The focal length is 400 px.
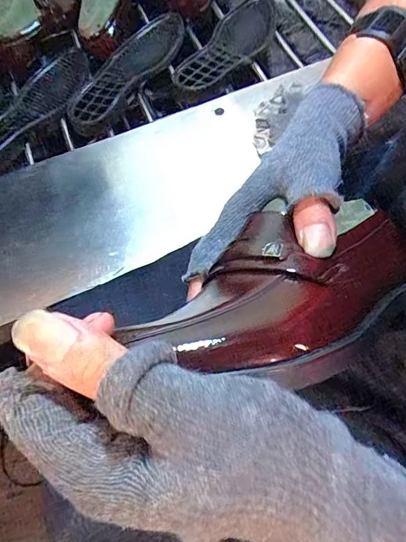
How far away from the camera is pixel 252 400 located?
0.15 metres

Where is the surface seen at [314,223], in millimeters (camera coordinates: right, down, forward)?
(66, -28, 238)

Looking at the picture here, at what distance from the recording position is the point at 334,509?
0.460 ft

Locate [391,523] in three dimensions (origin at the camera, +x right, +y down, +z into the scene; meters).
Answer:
(0.066, 0.089, 0.143)

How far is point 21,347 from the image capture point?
14.8 centimetres

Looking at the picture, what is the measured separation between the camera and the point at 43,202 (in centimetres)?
52.6

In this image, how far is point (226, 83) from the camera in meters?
0.63

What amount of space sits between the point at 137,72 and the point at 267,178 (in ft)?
1.52

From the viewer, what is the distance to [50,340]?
0.15 metres

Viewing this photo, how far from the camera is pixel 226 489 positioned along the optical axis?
134 millimetres

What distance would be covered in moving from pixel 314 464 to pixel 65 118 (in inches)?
23.16

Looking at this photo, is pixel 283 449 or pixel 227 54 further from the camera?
pixel 227 54

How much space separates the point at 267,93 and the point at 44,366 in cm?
52.4

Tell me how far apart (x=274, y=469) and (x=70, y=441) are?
0.07 metres

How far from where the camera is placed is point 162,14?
684 millimetres

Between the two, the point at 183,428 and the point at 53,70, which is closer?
the point at 183,428

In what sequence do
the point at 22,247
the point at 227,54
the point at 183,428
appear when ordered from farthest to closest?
the point at 227,54
the point at 22,247
the point at 183,428

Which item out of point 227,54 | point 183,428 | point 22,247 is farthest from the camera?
point 227,54

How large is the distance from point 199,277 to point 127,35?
60.4 centimetres

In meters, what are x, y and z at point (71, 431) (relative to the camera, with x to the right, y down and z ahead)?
(-0.050, 0.060, 0.151)

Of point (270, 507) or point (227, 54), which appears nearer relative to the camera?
point (270, 507)

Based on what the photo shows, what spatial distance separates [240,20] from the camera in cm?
67.4

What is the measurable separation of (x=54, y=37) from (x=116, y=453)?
774 millimetres
